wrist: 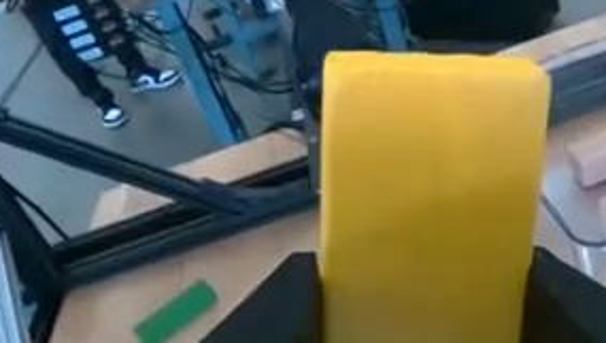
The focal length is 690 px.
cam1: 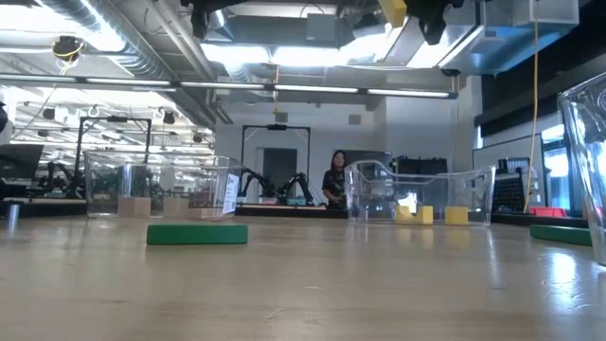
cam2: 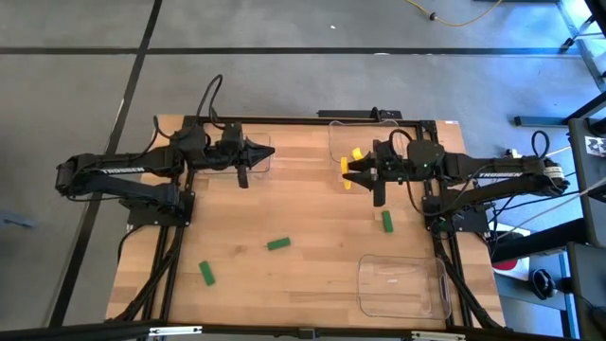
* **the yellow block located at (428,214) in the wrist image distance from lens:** 92 mm
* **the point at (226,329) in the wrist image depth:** 78 mm
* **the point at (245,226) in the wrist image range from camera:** 701 mm
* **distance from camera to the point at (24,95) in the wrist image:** 3898 mm
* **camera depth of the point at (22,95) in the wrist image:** 3911 mm
